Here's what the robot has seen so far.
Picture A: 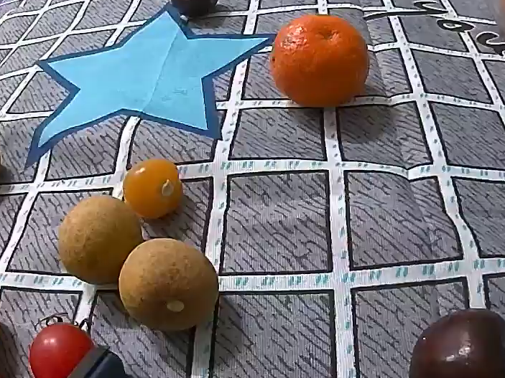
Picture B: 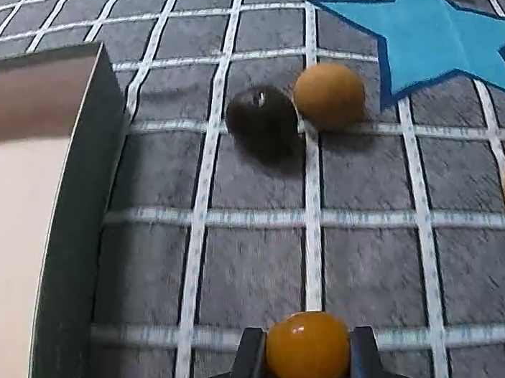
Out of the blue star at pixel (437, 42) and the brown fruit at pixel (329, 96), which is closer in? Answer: the brown fruit
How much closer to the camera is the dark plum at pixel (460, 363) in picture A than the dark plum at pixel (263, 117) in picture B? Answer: 0.057 m
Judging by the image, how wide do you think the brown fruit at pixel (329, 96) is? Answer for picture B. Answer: roughly 0.028 m
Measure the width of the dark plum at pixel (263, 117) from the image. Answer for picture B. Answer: roughly 0.024 m
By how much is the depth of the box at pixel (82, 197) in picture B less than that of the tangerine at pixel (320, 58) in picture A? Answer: 0.025 m
